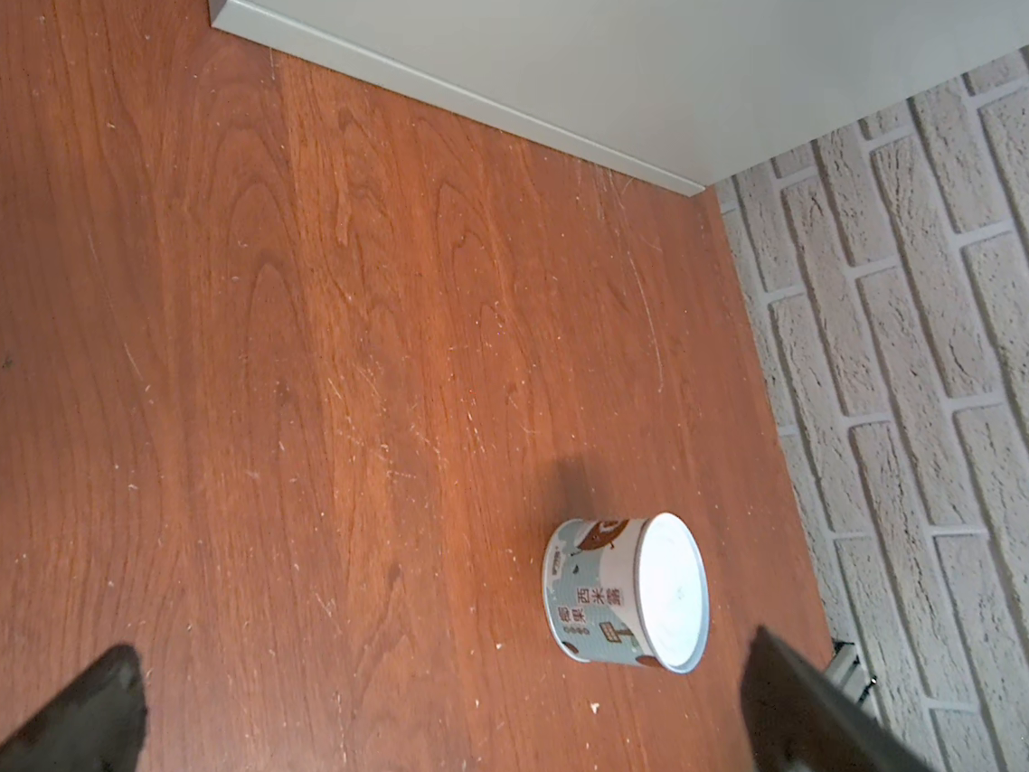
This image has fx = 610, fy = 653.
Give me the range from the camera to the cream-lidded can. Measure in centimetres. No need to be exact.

about 31 centimeters

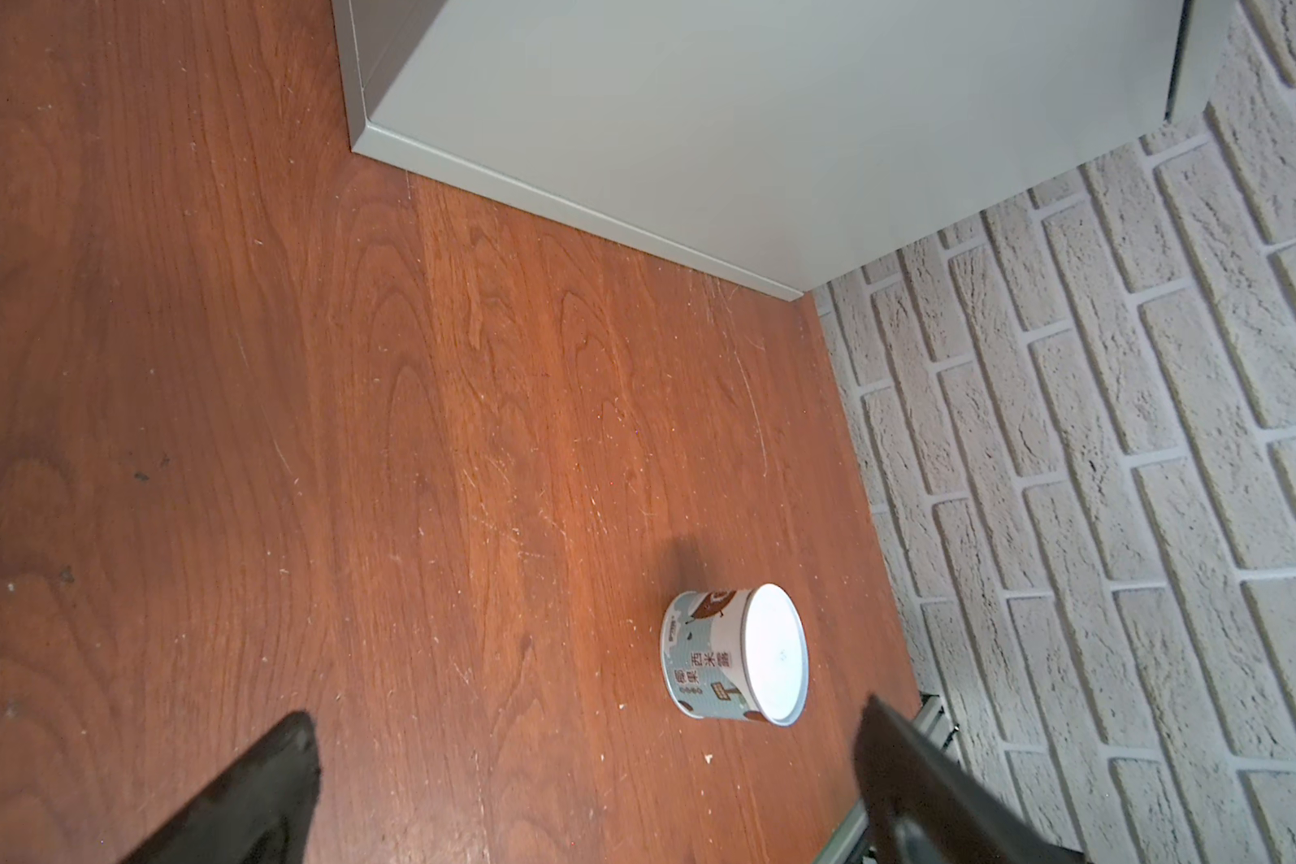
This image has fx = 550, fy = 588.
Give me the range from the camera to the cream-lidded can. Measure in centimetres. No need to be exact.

about 32 centimeters

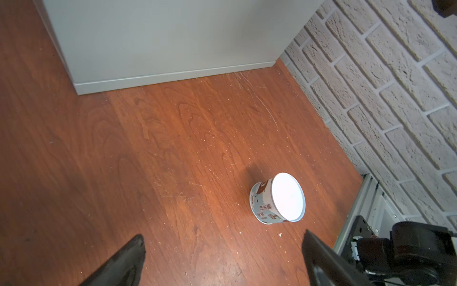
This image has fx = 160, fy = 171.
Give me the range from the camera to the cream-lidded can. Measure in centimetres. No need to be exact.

about 26 centimeters

